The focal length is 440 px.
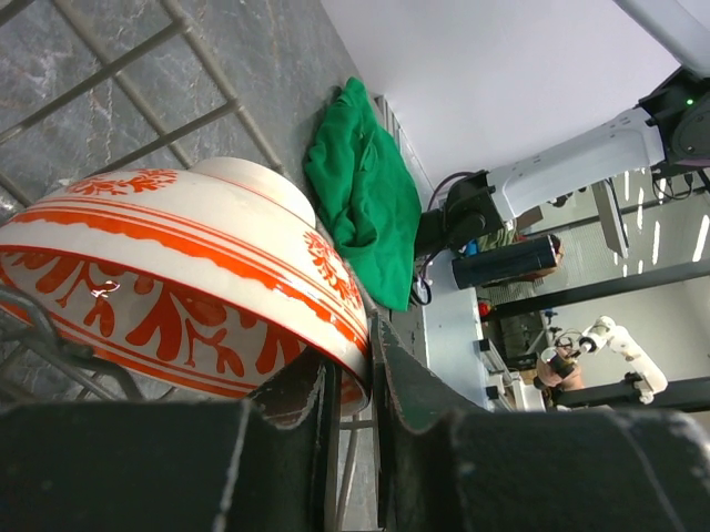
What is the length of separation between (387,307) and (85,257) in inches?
17.45

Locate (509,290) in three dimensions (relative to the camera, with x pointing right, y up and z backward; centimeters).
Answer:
(154.4, -24.3, -451.7)

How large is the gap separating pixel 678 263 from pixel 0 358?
199.06 inches

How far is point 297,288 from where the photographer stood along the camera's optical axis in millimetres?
100

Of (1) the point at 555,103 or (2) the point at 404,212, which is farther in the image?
(1) the point at 555,103

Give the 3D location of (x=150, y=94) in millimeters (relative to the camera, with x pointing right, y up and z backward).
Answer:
(-126, 104, -258)

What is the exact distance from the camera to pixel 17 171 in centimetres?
17.8

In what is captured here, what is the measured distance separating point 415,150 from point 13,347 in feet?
2.75

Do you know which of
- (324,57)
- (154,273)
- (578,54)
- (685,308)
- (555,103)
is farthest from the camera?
(685,308)

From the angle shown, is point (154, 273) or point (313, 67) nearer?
point (154, 273)

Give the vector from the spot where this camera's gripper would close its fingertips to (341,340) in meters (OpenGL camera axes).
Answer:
(-0.003, 0.001, 0.045)

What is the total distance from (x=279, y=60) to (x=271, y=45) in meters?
0.01

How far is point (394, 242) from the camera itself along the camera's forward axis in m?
0.55

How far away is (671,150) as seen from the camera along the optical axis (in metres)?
0.48

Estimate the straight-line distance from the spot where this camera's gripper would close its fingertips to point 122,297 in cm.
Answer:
9.1

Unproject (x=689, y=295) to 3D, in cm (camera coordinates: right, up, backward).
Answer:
(309.5, -26.3, -405.5)

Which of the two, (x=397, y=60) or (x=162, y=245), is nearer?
(x=162, y=245)

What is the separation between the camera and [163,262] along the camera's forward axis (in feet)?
0.28

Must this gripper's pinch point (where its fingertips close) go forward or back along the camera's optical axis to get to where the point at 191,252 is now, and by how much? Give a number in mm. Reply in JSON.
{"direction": "back", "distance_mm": 61}

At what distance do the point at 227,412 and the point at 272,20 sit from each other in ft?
1.63

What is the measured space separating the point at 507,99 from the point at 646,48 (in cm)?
23.2

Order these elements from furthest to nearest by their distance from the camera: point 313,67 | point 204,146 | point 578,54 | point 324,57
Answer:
point 578,54
point 324,57
point 313,67
point 204,146

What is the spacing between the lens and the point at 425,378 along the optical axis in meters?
0.09

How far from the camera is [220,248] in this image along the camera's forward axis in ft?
0.30

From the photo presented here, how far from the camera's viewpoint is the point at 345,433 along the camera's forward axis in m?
0.36

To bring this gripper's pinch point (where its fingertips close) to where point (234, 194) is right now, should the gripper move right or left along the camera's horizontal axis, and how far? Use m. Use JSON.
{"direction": "left", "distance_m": 0.030}

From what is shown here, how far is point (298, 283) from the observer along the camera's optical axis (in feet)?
0.33
